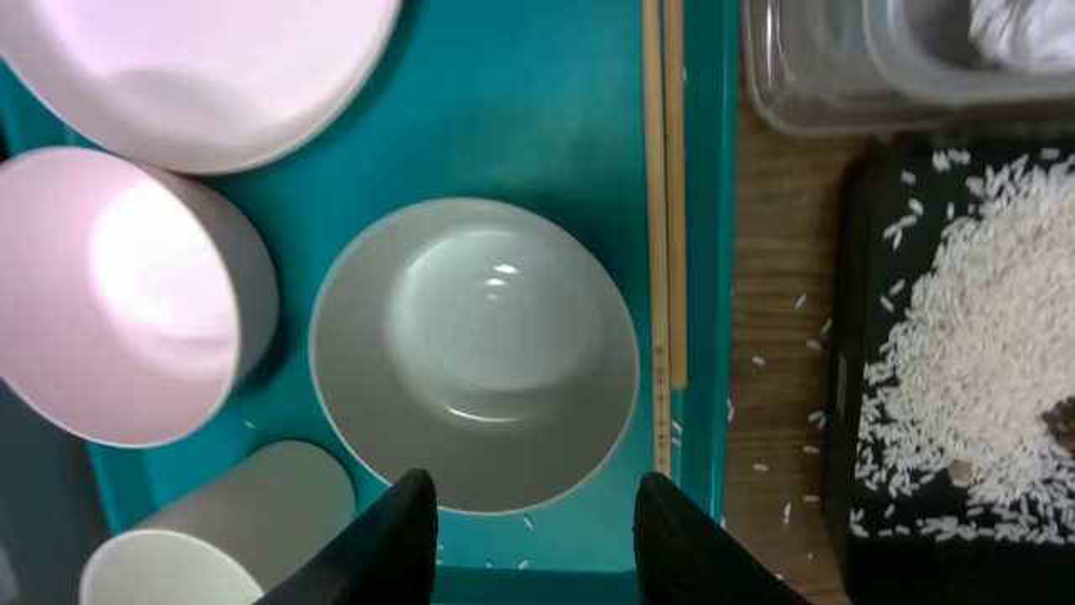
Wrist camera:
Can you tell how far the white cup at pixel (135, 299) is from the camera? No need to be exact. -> Around 25 cm
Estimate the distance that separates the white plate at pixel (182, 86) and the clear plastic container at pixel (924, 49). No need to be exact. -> Around 29 cm
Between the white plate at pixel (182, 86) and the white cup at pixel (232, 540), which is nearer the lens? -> The white cup
